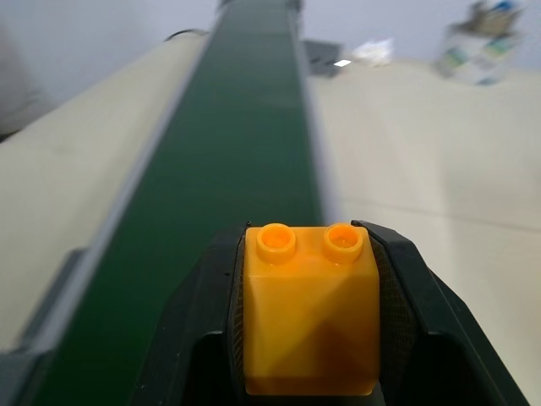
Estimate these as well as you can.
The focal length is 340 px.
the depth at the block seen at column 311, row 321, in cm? The block seen at column 311, row 321 lies at roughly 6.9 centimeters from the camera.
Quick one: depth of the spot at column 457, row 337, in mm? The camera sees the spot at column 457, row 337 at a depth of 53 millimeters.
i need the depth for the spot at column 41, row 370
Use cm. The distance between the lens and the spot at column 41, row 370 is 7.6 centimeters.
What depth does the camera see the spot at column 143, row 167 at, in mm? The spot at column 143, row 167 lies at roughly 141 millimeters from the camera.
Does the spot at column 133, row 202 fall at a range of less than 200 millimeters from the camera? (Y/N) Y
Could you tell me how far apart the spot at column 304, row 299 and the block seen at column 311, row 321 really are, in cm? Taking depth into account, the spot at column 304, row 299 and the block seen at column 311, row 321 are 0.5 centimeters apart.
